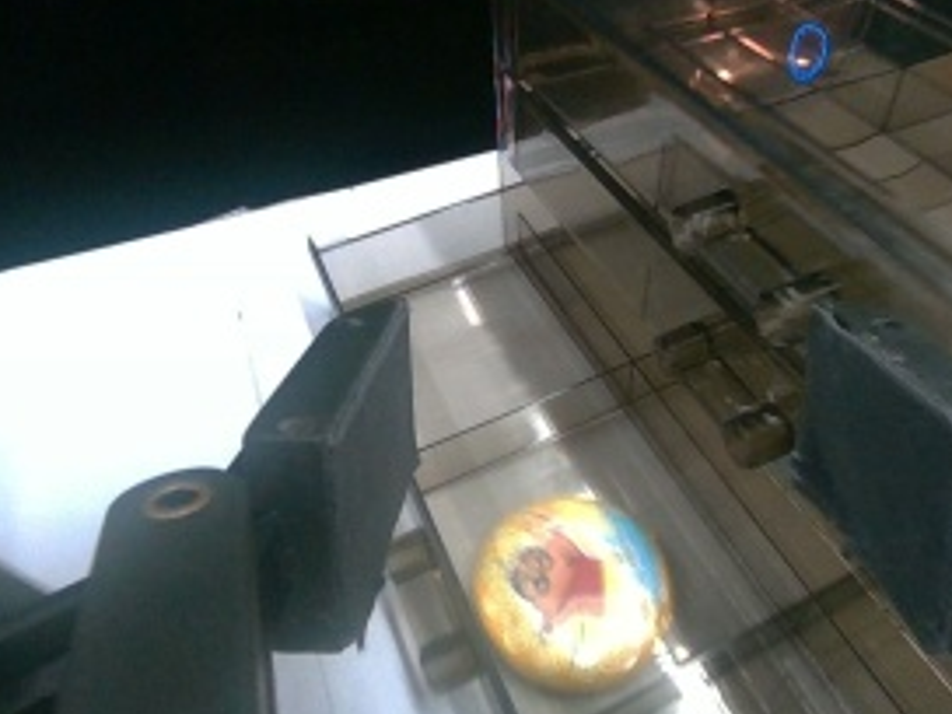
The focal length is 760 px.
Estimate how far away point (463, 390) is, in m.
0.218
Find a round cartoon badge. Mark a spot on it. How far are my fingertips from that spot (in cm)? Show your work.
Where the fingertips would meet: pixel (601, 358), depth ≈ 11.2 cm
Round cartoon badge: pixel (572, 572), depth ≈ 17.4 cm
Ahead = object depth − fingertip depth = 17.4 − 11.2 = 6.2 cm
Right of the fingertips ≈ -0.2 cm
Down from the fingertips ≈ 5.3 cm
Total distance = √(ahead² + right² + down²) = √(6.2² + (-0.2)² + 5.3²) = 8.2 cm
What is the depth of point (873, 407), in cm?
7.9
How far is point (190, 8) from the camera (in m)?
0.561
